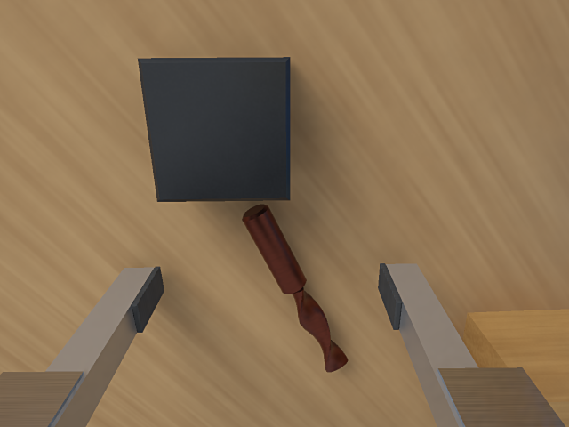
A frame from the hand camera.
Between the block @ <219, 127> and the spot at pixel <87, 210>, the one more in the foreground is the block @ <219, 127>.
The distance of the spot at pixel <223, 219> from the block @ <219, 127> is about 2.0 inches.
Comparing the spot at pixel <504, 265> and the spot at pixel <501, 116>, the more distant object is the spot at pixel <504, 265>.
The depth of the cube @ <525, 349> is 6.1 inches.
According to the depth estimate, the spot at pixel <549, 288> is 6.8 inches from the camera.
